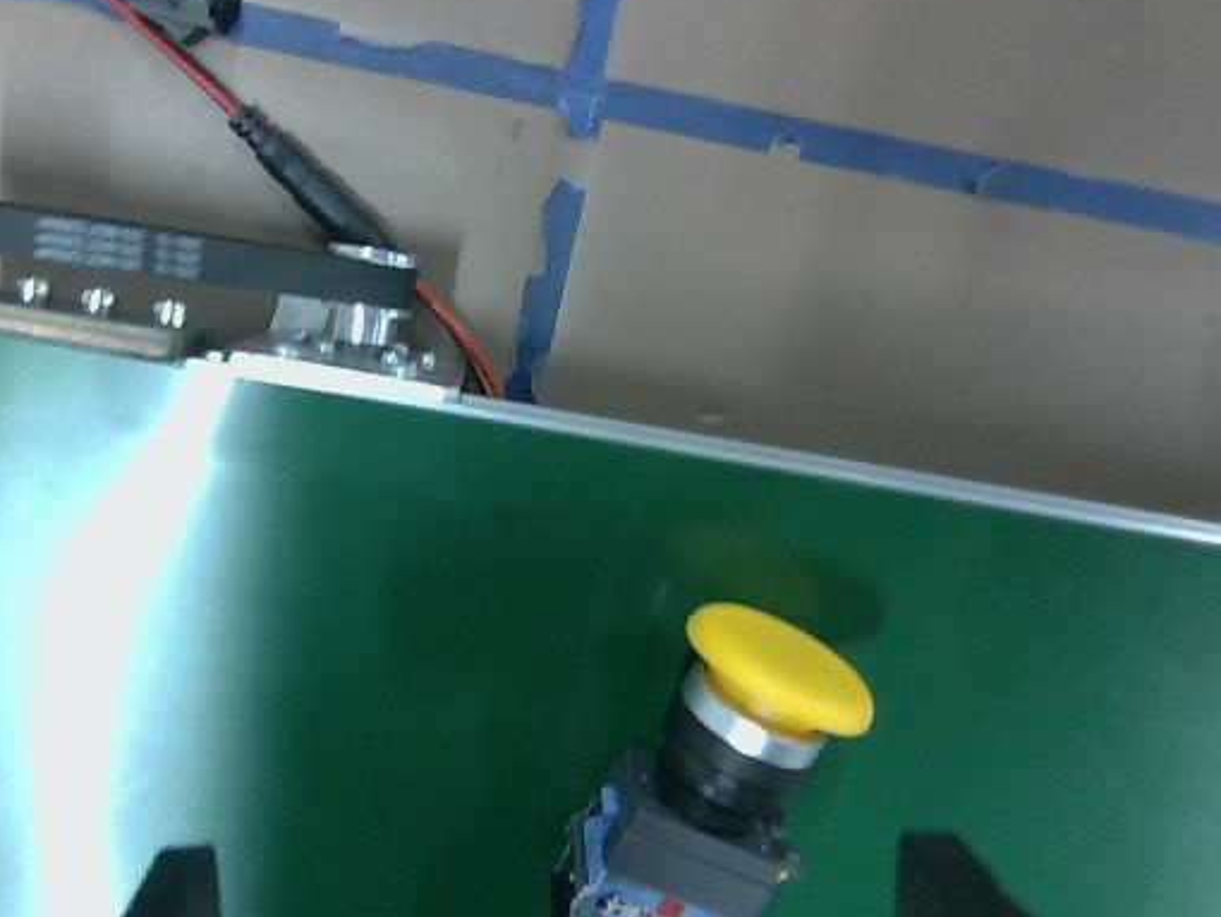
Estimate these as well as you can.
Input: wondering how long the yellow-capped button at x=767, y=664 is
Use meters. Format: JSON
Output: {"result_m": 0.037}
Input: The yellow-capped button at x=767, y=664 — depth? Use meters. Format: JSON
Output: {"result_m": 0.212}
